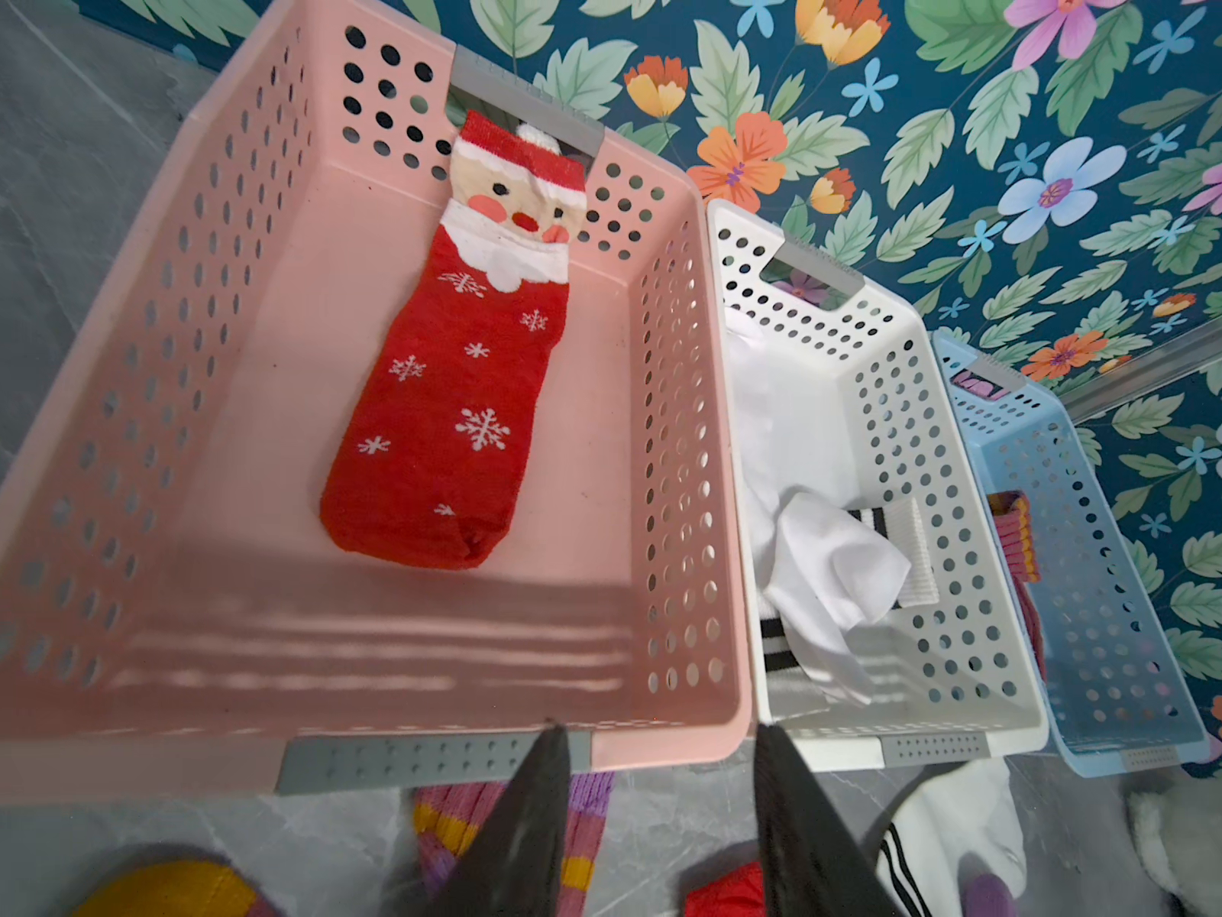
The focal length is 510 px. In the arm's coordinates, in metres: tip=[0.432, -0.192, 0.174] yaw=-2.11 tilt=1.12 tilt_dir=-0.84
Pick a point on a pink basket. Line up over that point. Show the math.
Pink basket: at (169, 606)
Spot straight below the gripper: (477, 782)
Error right in the picture ≈ -0.116 m
Error up in the picture ≈ 0.047 m
Picture right, in the arm's axes = (cos(yaw), sin(yaw)) = (cos(-2.11), sin(-2.11)) = (-0.513, -0.858)
Picture up, in the arm's axes = (-sin(yaw), cos(yaw)) = (0.858, -0.513)
Move = error right × picture right + error up × picture up = -0.116 × (-0.513, -0.858) + 0.047 × (0.858, -0.513) = (0.100, 0.075) m
Goal = tip + move = (0.432, -0.192) + (0.100, 0.075) = (0.532, -0.117) m
Distance to move = √(0.100² + 0.075²) = 0.125 m
Lined up before moving (within 0.02 m)? 0.125 ≥ 0.02, so no
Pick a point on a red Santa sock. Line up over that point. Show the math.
Red Santa sock: at (423, 485)
Spot straight below the gripper: (477, 782)
Error right in the picture ≈ -0.048 m
Error up in the picture ≈ 0.107 m
Picture right, in the arm's axes = (cos(yaw), sin(yaw)) = (cos(-2.11), sin(-2.11)) = (-0.513, -0.858)
Picture up, in the arm's axes = (-sin(yaw), cos(yaw)) = (0.858, -0.513)
Move = error right × picture right + error up × picture up = -0.048 × (-0.513, -0.858) + 0.107 × (0.858, -0.513) = (0.116, -0.014) m
Goal = tip + move = (0.432, -0.192) + (0.116, -0.014) = (0.548, -0.206) m
Distance to move = √(0.116² + (-0.014)²) = 0.117 m
Lined up before moving (within 0.02 m)? 0.117 ≥ 0.02, so no
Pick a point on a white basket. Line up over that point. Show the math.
White basket: at (866, 431)
Spot straight below the gripper: (477, 782)
Error right in the picture ≈ 0.265 m
Error up in the picture ≈ 0.239 m
Picture right, in the arm's axes = (cos(yaw), sin(yaw)) = (cos(-2.11), sin(-2.11)) = (-0.513, -0.858)
Picture up, in the arm's axes = (-sin(yaw), cos(yaw)) = (0.858, -0.513)
Move = error right × picture right + error up × picture up = 0.265 × (-0.513, -0.858) + 0.239 × (0.858, -0.513) = (0.069, -0.350) m
Goal = tip + move = (0.432, -0.192) + (0.069, -0.350) = (0.501, -0.542) m
Distance to move = √(0.069² + (-0.350)²) = 0.357 m
Lined up before moving (within 0.02 m)? 0.357 ≥ 0.02, so no
